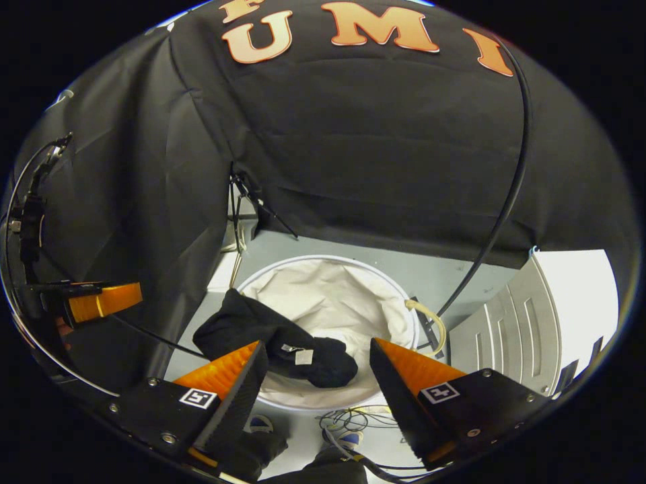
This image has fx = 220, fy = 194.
The distance of the round laundry hamper located at (327,262) from point (439,175) is about 67.3 cm.
In this image, the depth of the round laundry hamper located at (327,262) is roughly 53.3 cm.
From the viewpoint of this photo, point (154,231) is 84.1 cm away.
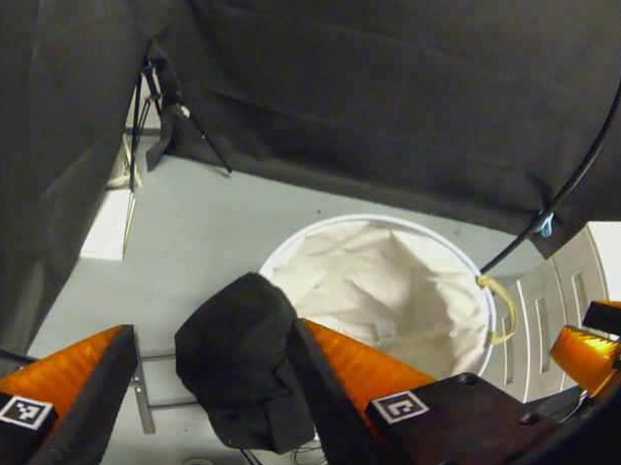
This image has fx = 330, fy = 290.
The distance of point (149,221) from the white block located at (107,226) is about 13.7 cm.
In this image, the depth of the white block located at (107,226) is roughly 83.7 cm.
From the viewpoint of this photo, point (148,214) is 91.5 cm away.
